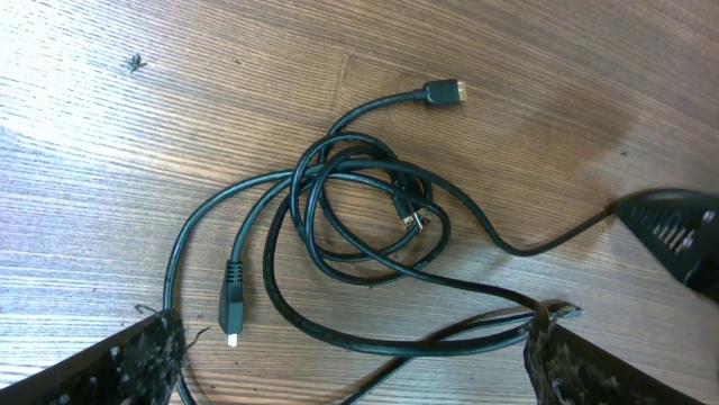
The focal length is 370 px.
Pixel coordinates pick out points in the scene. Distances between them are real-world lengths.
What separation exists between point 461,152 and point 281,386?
20.8 cm

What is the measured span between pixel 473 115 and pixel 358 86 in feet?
0.288

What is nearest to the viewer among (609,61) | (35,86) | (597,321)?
(35,86)

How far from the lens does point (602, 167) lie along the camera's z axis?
305 mm

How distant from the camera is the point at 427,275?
0.255 m

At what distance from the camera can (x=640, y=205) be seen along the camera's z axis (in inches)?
10.57

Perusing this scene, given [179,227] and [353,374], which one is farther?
[353,374]

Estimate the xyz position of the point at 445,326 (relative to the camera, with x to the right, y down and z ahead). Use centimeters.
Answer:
(6.6, 9.6, 28.4)

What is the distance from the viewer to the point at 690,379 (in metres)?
0.387

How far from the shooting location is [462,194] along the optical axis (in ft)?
0.839

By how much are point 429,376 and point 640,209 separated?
0.666ft

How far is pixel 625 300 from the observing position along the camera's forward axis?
0.339m

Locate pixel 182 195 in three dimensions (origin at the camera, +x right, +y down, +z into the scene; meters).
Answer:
(-0.105, -0.005, 0.215)

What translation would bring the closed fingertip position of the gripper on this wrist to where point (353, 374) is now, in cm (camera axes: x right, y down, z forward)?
(-0.4, 9.1, 17.2)

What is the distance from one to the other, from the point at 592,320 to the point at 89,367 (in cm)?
38.1

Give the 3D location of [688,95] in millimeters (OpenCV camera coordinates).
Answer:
(290, -96, 319)

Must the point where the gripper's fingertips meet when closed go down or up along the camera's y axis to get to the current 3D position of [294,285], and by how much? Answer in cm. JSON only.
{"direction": "down", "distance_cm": 2.1}

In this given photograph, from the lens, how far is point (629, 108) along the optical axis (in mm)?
303

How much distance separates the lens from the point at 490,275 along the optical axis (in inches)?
11.37

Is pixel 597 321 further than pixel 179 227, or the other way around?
pixel 597 321

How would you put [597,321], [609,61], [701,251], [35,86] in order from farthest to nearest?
[597,321] > [609,61] > [701,251] > [35,86]

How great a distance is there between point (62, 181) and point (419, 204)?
21.0 centimetres

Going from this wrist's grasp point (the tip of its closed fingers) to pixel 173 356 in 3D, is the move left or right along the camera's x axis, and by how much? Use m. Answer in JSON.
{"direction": "left", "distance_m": 0.046}

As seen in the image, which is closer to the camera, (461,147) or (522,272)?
(461,147)

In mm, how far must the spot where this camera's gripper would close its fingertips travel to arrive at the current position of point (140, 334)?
50

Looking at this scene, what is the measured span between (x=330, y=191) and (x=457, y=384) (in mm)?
193

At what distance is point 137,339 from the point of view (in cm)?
7.6
